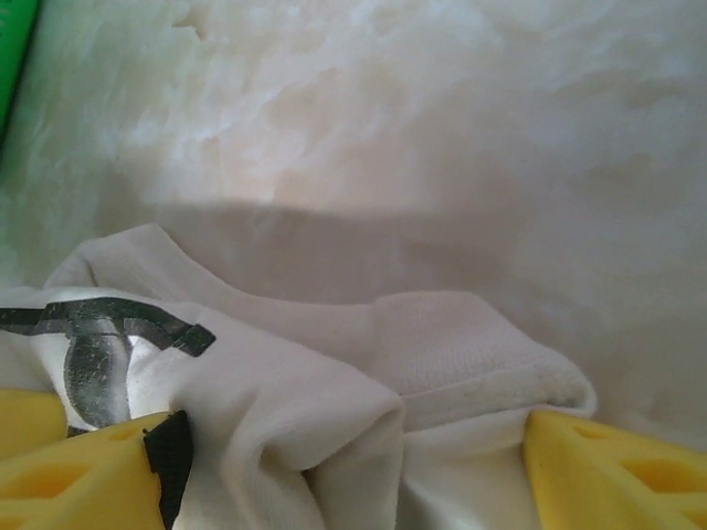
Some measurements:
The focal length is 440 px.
How much space is there between your fingertips and the white cloth at <467, 374>? No need to be exact.
=> Approximately 28 mm.
